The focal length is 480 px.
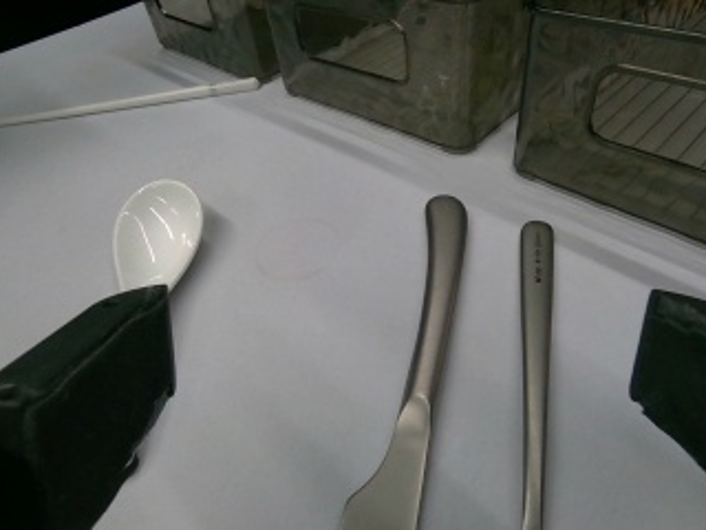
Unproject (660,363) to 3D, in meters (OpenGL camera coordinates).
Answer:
(0.052, -0.016, -0.080)

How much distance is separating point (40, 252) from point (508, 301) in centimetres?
22.8

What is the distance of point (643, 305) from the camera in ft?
0.561

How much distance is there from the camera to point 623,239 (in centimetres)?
19.4

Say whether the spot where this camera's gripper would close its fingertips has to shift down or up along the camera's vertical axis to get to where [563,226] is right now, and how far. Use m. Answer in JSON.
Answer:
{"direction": "up", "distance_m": 0.023}

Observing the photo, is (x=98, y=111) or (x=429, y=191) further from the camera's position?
(x=98, y=111)

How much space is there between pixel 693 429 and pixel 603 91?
0.246 m

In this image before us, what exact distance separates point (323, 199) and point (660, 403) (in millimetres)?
181

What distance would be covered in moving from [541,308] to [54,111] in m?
0.367

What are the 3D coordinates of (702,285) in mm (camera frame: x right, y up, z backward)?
(127, -8, -173)

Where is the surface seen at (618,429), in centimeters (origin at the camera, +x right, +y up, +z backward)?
(7.9, -4.9, -14.2)

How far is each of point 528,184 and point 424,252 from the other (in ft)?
0.212

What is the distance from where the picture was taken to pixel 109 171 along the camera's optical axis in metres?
0.291

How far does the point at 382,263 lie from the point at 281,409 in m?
0.074

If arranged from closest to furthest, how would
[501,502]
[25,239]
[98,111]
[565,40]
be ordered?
1. [501,502]
2. [565,40]
3. [25,239]
4. [98,111]

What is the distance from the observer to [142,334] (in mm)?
75

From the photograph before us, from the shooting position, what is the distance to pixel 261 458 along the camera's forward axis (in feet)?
0.499

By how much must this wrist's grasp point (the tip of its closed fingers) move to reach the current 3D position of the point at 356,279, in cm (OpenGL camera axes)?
(-0.7, 0.1, -8.7)

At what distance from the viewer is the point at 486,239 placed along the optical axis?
0.205 metres

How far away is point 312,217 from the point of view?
23.2 cm

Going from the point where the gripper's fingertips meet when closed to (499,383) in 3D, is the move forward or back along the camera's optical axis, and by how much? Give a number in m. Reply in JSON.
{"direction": "forward", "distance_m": 0.046}

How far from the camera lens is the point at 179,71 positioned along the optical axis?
0.382m

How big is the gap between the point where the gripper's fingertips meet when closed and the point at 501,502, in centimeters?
7.1

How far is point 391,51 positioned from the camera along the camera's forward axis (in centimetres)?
35.0

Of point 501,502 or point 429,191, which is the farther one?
point 429,191

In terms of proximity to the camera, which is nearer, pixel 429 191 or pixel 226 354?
pixel 226 354

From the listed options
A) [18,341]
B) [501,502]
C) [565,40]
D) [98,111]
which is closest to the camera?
[501,502]
